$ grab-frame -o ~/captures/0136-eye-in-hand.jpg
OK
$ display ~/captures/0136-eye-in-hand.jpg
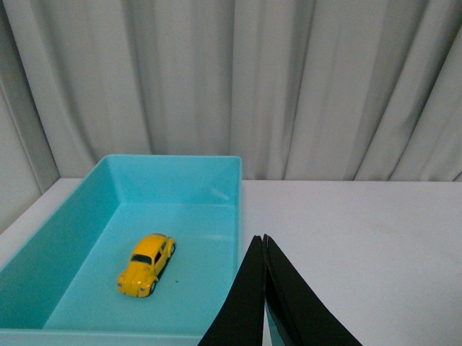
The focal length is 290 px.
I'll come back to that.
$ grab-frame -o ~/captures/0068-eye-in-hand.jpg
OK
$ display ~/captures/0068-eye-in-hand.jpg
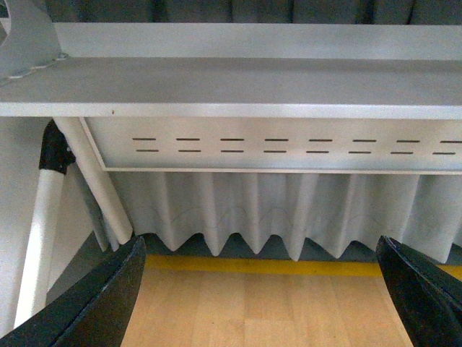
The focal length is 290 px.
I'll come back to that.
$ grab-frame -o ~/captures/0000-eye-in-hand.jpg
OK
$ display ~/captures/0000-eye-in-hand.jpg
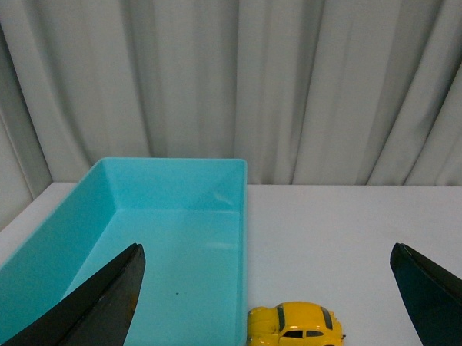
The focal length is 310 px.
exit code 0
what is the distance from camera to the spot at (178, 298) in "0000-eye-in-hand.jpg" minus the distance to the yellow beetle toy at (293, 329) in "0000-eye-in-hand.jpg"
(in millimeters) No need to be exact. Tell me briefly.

87 millimetres, approximately.

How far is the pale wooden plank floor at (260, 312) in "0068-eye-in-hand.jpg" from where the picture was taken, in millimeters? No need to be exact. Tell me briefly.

Around 701 millimetres.

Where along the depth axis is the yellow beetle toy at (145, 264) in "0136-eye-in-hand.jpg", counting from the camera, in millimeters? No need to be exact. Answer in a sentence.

The depth is 381 millimetres.

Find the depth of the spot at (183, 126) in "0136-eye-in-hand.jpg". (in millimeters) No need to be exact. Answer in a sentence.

It's roughly 556 millimetres from the lens.

